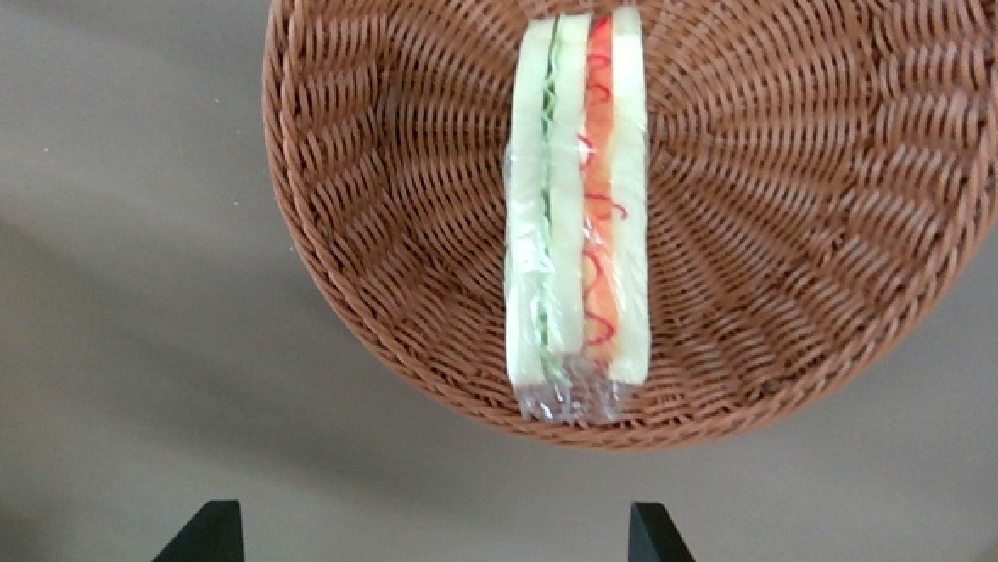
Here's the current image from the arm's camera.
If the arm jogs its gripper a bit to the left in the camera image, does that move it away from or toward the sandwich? Away from
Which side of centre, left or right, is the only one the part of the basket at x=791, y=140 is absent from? Left
